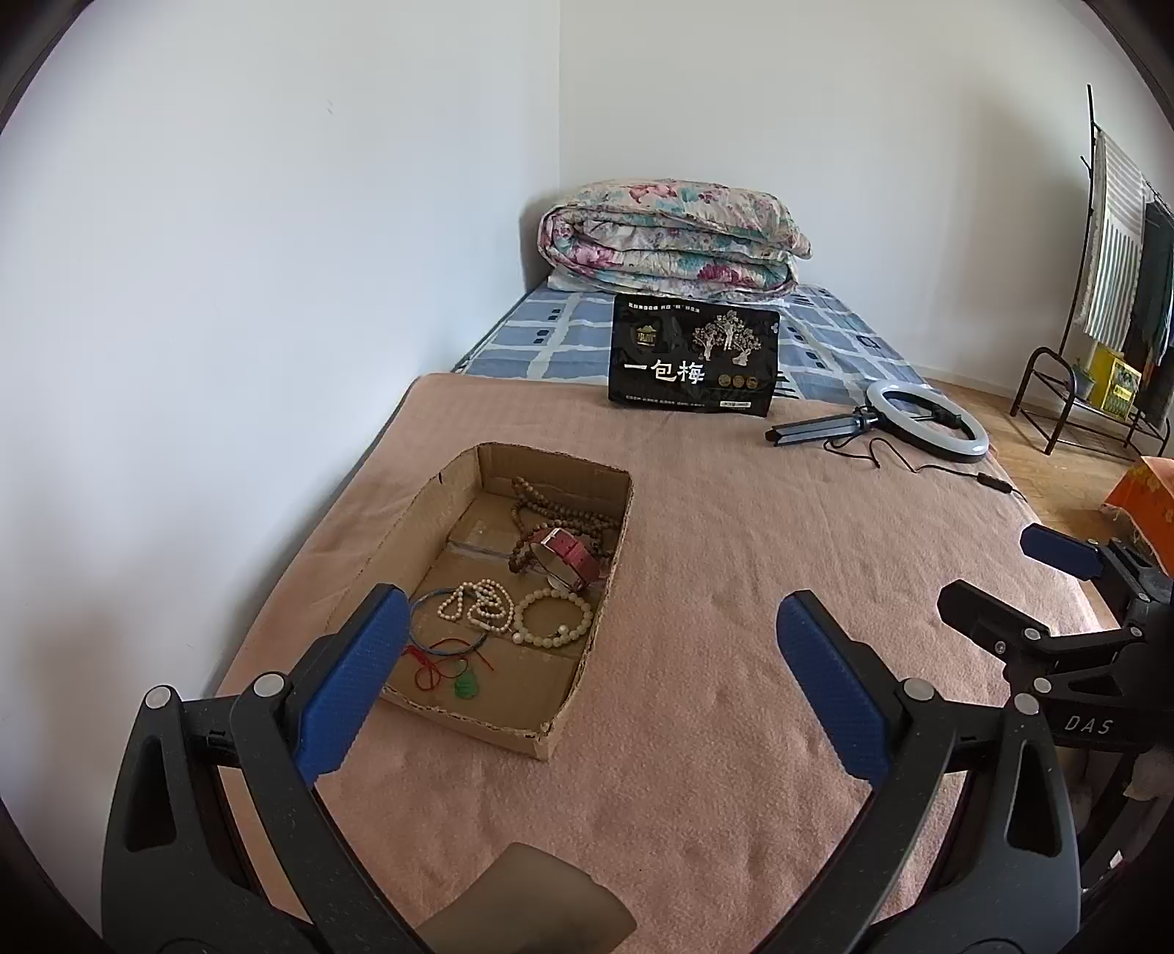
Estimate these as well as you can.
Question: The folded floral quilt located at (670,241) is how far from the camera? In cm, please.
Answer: 108.8 centimetres

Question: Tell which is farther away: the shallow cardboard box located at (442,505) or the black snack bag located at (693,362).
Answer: The black snack bag

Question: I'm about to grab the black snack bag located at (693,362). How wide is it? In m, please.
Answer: 0.151 metres

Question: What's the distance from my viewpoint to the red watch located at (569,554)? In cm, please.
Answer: 33.3 centimetres

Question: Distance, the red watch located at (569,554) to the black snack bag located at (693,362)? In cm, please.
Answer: 36.7 centimetres

